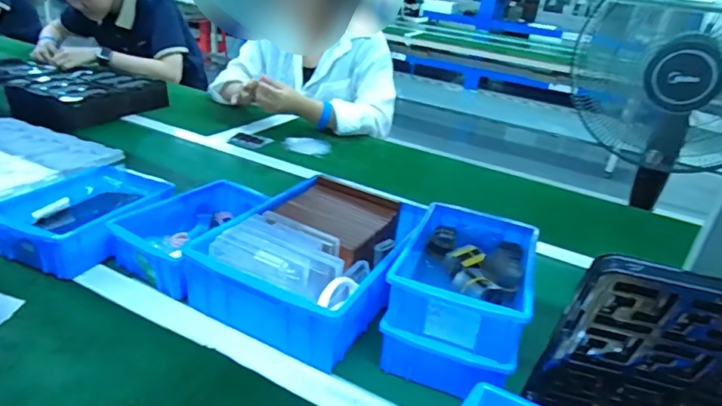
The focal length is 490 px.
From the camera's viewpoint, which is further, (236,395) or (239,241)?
(239,241)

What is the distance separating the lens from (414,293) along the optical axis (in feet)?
1.519

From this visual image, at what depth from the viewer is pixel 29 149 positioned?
3.044 feet

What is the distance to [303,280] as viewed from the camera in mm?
545

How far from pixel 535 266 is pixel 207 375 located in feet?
1.192

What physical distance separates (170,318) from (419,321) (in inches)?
11.72

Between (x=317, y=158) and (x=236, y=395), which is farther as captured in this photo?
(x=317, y=158)

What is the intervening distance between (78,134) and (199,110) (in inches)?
14.15

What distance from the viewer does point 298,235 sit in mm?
595

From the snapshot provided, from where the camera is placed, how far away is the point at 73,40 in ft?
5.784

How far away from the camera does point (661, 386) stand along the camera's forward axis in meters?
0.385

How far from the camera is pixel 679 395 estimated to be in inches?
15.23

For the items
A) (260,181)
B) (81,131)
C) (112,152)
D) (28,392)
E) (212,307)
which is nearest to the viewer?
(28,392)

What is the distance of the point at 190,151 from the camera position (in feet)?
3.831

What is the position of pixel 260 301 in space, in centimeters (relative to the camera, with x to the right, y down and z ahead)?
(-10.5, 10.3, 51.3)

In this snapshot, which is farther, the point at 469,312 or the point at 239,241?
the point at 239,241

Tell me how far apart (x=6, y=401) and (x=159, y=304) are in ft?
0.616

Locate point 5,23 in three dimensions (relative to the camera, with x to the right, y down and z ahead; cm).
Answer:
(-161.9, -81.7, 223.5)

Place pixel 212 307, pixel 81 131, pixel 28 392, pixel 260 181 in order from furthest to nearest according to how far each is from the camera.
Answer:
pixel 260 181 > pixel 81 131 > pixel 212 307 > pixel 28 392

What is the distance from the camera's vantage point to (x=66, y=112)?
1079 mm

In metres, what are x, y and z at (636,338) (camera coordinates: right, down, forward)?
(0.199, 0.098, 0.355)

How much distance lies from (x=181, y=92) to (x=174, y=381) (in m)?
1.001

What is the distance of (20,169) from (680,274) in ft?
3.158
